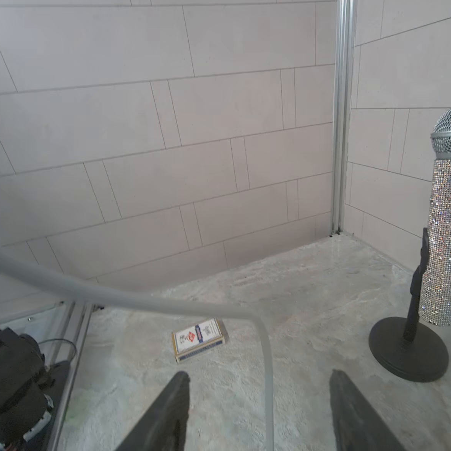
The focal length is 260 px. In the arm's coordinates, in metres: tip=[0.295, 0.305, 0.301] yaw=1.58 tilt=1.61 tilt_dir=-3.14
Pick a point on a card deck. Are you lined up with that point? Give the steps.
Card deck: pixel (198, 339)
Spot straight below the gripper: below the picture
Gap right in the picture ~ -0.140 m
Gap up in the picture ~ 0.294 m
Picture right, in the arm's axes = (cos(yaw), sin(yaw)) = (cos(1.58), sin(1.58)) = (-0.009, 1.000)
Picture up, in the arm's axes = (-sin(yaw), cos(yaw)) = (-1.000, -0.009)
Move = gap right * picture right + gap up * picture up = -0.140 * (-0.009, 1.000) + 0.294 * (-1.000, -0.009) = (-0.293, -0.143) m
Target = tip + move = (0.295, 0.305) + (-0.293, -0.143) = (0.002, 0.162) m
Distance to move = sqrt((-0.293)**2 + (-0.143)**2) = 0.326 m
Lined up (within 0.02 m)? 0.326 >= 0.02, so no
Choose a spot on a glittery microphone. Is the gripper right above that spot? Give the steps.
Glittery microphone: pixel (450, 238)
Spot straight below the gripper: below the picture
Gap right in the picture ~ 0.204 m
Gap up in the picture ~ 0.191 m
Picture right, in the arm's axes = (cos(yaw), sin(yaw)) = (cos(1.58), sin(1.58)) = (-0.009, 1.000)
Picture up, in the arm's axes = (-sin(yaw), cos(yaw)) = (-1.000, -0.009)
Move = gap right * picture right + gap up * picture up = 0.204 * (-0.009, 1.000) + 0.191 * (-1.000, -0.009) = (-0.193, 0.202) m
Target = tip + move = (0.295, 0.305) + (-0.193, 0.202) = (0.102, 0.507) m
Distance to move = sqrt((-0.193)**2 + 0.202**2) = 0.279 m
Lined up (within 0.02 m)? 0.279 >= 0.02, so no
